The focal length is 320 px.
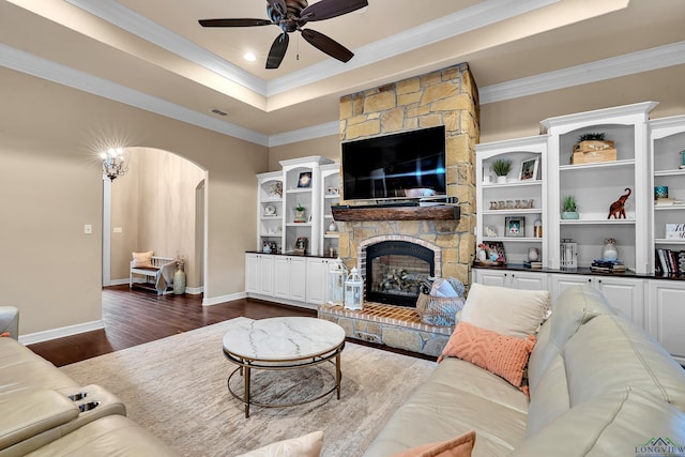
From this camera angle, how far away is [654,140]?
3289 mm

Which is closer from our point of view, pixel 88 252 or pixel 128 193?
pixel 88 252

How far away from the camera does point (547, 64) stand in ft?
11.7

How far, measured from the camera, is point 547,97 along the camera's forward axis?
3.86 metres

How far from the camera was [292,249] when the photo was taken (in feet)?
19.6

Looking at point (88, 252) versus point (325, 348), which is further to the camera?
point (88, 252)

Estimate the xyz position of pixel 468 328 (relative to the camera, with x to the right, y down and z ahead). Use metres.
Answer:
(0.80, 0.63, 2.06)

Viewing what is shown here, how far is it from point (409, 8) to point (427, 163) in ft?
5.14

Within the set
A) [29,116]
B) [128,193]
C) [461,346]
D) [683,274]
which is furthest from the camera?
[128,193]

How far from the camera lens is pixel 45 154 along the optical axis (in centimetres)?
365

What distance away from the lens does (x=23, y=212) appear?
3.50 m

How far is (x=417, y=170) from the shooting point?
3.86 meters

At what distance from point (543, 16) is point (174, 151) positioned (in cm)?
484

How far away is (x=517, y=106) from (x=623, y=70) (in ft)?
3.34

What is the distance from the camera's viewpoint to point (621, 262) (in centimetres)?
331

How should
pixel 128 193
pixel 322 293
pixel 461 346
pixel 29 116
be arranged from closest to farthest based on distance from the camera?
pixel 461 346, pixel 29 116, pixel 322 293, pixel 128 193

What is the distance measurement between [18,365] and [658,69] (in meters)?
5.84

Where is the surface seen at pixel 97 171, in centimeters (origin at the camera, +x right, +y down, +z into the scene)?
(-307, -71, 407)

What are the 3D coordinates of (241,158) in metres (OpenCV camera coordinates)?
(-1.83, -1.26, 5.86)

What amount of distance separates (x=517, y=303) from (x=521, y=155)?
2582mm

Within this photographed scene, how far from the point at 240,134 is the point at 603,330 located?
578 cm

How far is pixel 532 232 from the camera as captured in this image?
3.85 m

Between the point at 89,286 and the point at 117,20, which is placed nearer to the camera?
the point at 117,20
